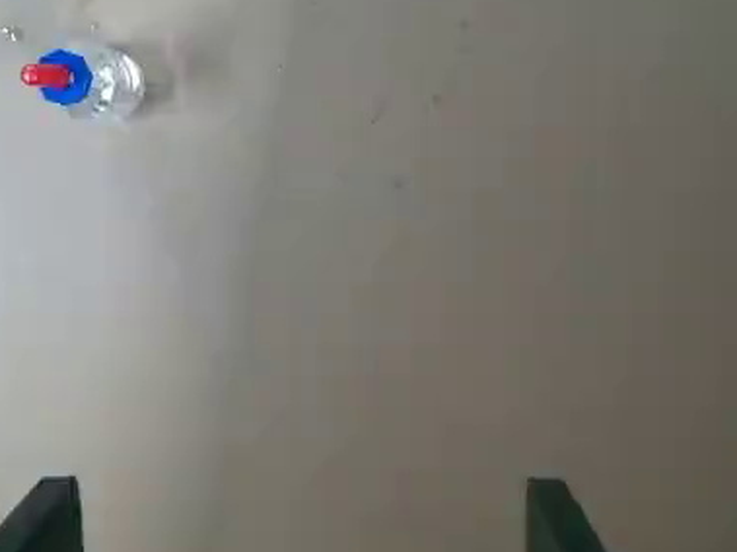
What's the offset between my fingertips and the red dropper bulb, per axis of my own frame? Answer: Looks like 19.0 centimeters to the left, 11.1 centimeters up and 33.5 centimeters forward.
